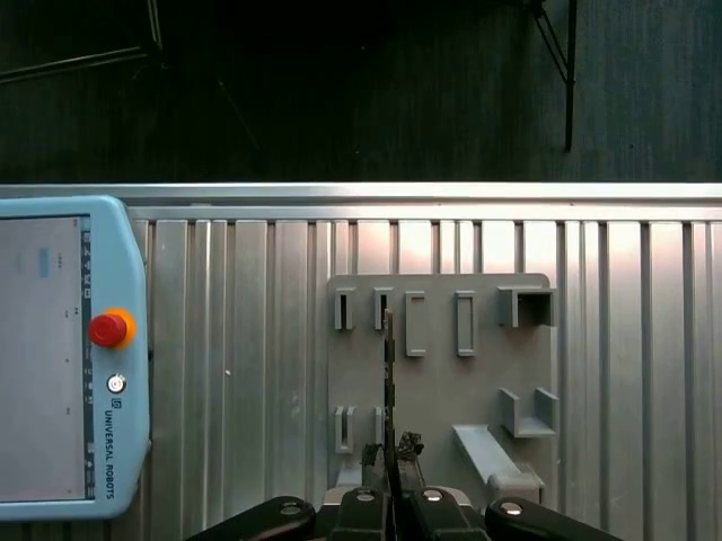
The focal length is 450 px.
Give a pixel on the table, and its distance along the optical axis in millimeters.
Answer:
(247, 339), 431 millimeters

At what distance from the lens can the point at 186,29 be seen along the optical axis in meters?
1.29

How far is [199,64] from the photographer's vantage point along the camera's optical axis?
4.231 feet

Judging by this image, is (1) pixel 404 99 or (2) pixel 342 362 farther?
(1) pixel 404 99

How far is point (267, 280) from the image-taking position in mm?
433

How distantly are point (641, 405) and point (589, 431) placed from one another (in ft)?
0.18

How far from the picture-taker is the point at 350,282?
0.42 m

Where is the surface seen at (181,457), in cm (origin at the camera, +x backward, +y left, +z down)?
(-43.0, 17.3, 17.5)

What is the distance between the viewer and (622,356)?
418 millimetres

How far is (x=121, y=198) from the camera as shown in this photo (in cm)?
43.6

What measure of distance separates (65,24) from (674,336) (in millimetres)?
1659

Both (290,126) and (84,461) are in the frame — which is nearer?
(84,461)

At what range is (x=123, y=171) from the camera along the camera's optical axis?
1293mm

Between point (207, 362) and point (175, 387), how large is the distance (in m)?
0.04

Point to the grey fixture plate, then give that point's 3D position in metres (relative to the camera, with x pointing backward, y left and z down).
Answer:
[441, 379], at (-0.416, -0.077, 0.096)

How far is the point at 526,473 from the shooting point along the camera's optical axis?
0.944ft

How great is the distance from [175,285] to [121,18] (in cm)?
103.4

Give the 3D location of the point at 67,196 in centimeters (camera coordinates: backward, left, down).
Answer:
(-40.9, 27.0, -7.4)
